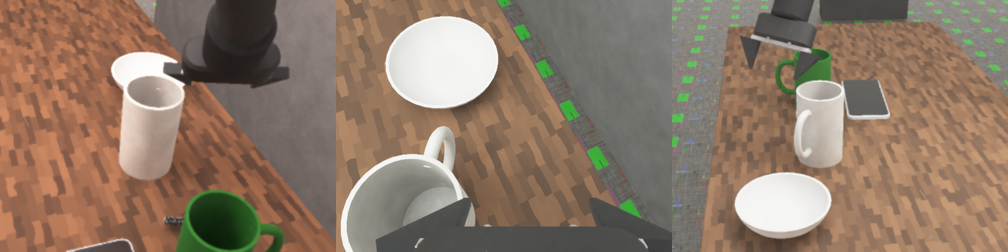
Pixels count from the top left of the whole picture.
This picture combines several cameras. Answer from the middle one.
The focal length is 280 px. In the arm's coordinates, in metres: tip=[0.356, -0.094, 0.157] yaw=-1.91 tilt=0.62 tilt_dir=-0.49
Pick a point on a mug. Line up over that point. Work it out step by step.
Mug: at (401, 194)
Going straight down, the gripper lands at: (515, 217)
Gap right in the image ≈ -0.100 m
Gap up in the image ≈ 0.015 m
Image right, in the arm's axes = (cos(yaw), sin(yaw)) = (cos(-1.91), sin(-1.91)) = (-0.333, -0.943)
Image up, in the arm's axes = (-sin(yaw), cos(yaw)) = (0.943, -0.333)
Move = gap right × image right + gap up × image up = -0.100 × (-0.333, -0.943) + 0.015 × (0.943, -0.333) = (0.047, 0.089) m
Goal = tip + move = (0.356, -0.094) + (0.047, 0.089) = (0.403, -0.005) m
Distance to move = √(0.047² + 0.089²) = 0.101 m
Lined up already (within 0.02 m)? 0.101 ≥ 0.02, so no
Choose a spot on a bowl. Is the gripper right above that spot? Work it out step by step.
Bowl: at (442, 62)
Going straight down, the gripper lands at: (515, 217)
Gap right in the image ≈ -0.094 m
Gap up in the image ≈ 0.175 m
Image right, in the arm's axes = (cos(yaw), sin(yaw)) = (cos(-1.91), sin(-1.91)) = (-0.333, -0.943)
Image up, in the arm's axes = (-sin(yaw), cos(yaw)) = (0.943, -0.333)
Move = gap right × image right + gap up × image up = -0.094 × (-0.333, -0.943) + 0.175 × (0.943, -0.333) = (0.196, 0.030) m
Goal = tip + move = (0.356, -0.094) + (0.196, 0.030) = (0.552, -0.064) m
Distance to move = √(0.196² + 0.030²) = 0.198 m
Lined up (within 0.02 m)? 0.198 ≥ 0.02, so no
